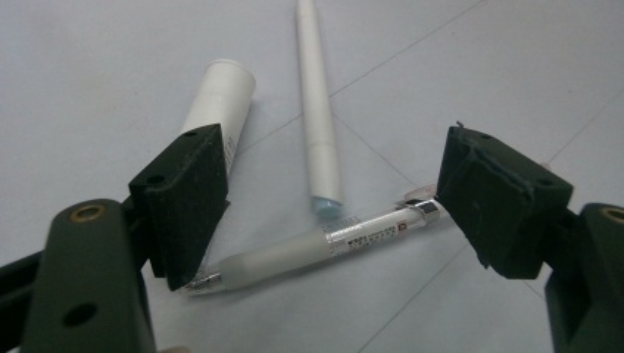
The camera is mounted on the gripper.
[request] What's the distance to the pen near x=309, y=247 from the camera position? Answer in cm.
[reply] I'd estimate 11.4 centimetres.
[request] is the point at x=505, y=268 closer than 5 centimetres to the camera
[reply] No.
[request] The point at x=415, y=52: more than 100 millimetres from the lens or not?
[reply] Yes.
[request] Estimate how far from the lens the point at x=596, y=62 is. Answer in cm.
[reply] 16.8 centimetres.
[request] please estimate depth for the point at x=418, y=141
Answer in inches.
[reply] Roughly 5.8 inches from the viewpoint.
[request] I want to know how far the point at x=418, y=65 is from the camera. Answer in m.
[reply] Its depth is about 0.172 metres.
